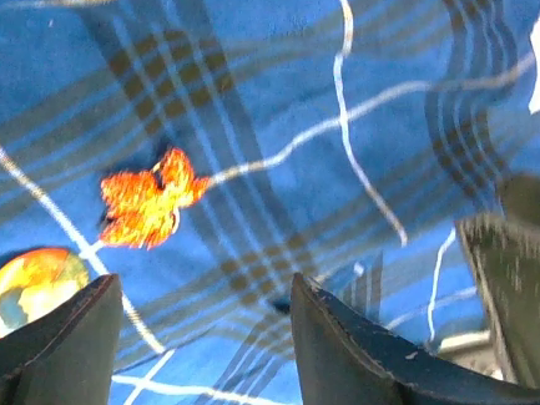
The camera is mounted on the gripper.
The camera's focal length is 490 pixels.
Question: If you spun the picture half a turn, which of the round brooch located at (x=33, y=288) or the leaf brooch located at (x=152, y=200) would sit lower in the frame?
Answer: the leaf brooch

Question: Switching this landscape shot to portrait by rotating it 90 degrees to the left, is the leaf brooch located at (x=152, y=200) above or below the round brooch located at (x=33, y=288)?
Answer: above

Question: Which side of the round brooch located at (x=33, y=288) would I tap, right or left as seen in the image, to move it closer to the leaf brooch located at (x=152, y=200)?
Answer: left

